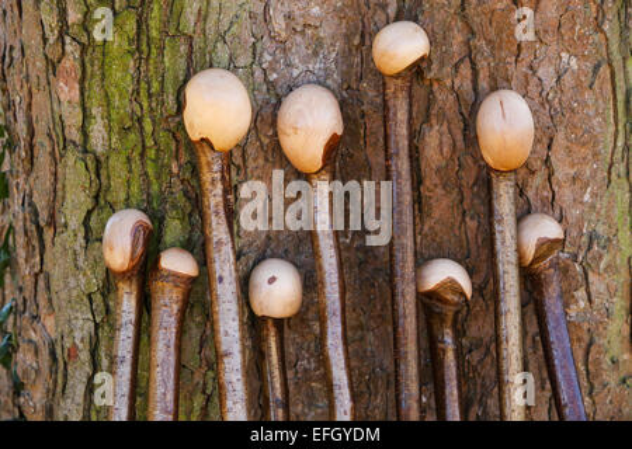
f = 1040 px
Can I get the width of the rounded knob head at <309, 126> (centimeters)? 4.5 centimeters
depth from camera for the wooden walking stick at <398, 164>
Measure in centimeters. 71.7 centimeters
